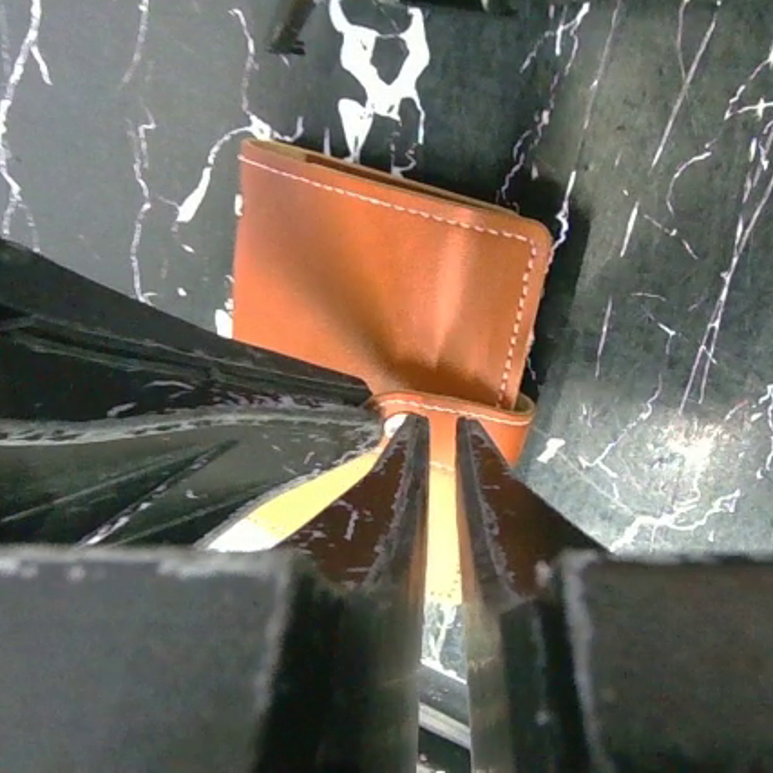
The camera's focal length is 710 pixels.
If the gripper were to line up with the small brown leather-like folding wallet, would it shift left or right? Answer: Left
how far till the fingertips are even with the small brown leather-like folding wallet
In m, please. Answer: 0.029 m
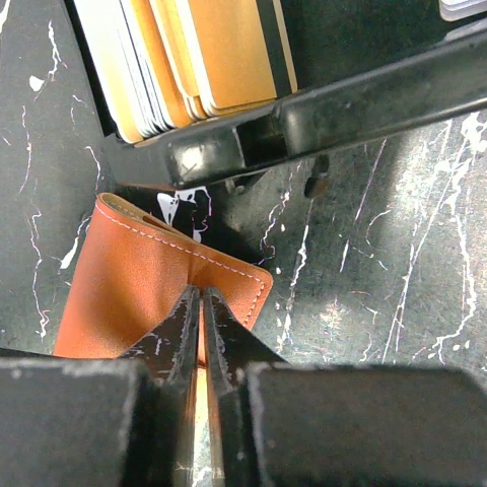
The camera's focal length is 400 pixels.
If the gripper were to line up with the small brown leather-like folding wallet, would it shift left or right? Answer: Left
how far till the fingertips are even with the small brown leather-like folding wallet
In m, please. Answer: 0.012 m
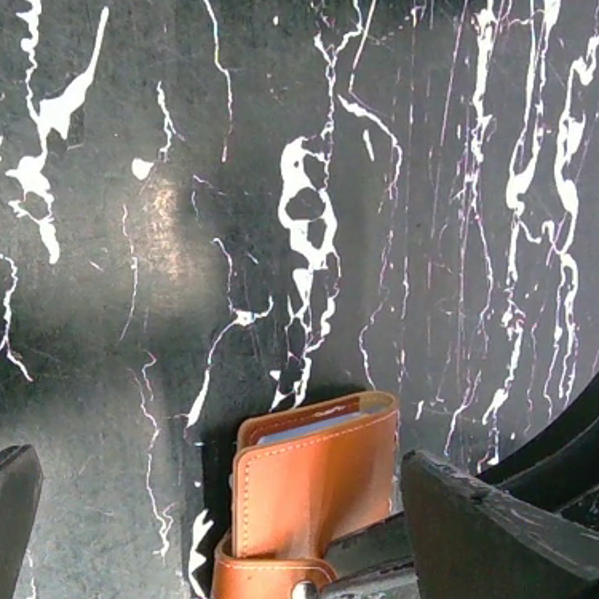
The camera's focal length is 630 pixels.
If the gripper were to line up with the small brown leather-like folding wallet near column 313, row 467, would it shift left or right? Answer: Right
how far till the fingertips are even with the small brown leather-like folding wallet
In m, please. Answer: 0.033 m
